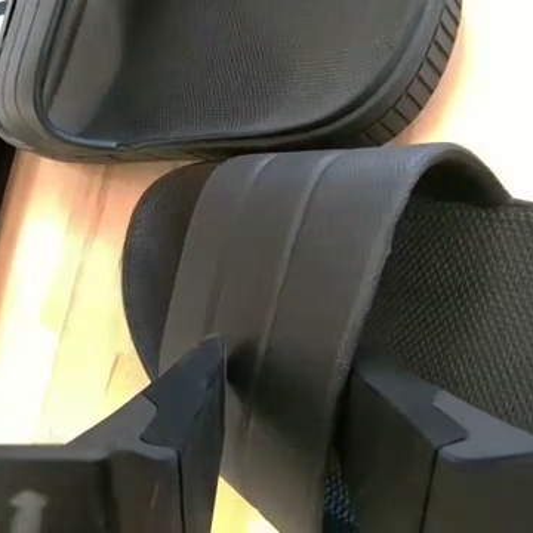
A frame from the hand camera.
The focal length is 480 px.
Input: Which direction, left or right, aligns the end effector with the black slide at (132, 80)?
1. left 2. right
Output: 1. left
Input: in gripper-cam coordinates, is the black slide at (132, 80) an up move or a down move?
1. down 2. up
Output: 2. up
